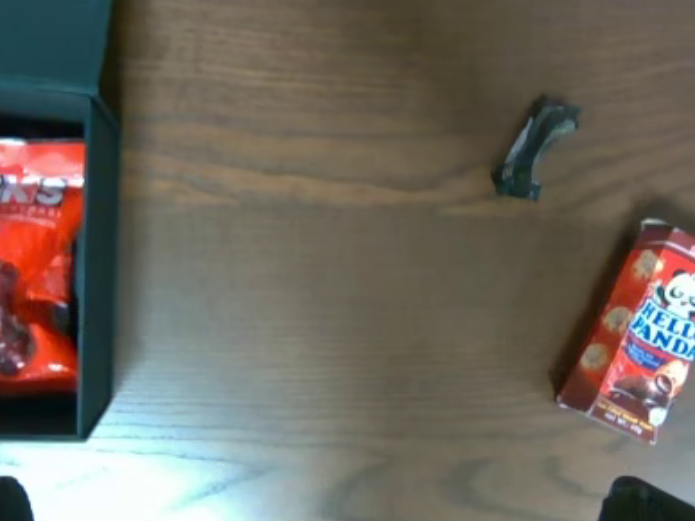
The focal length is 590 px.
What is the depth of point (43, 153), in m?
0.323
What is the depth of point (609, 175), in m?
0.433
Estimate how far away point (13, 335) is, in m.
0.330
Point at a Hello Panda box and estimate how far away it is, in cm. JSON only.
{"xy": [624, 385], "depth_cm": 40.0}
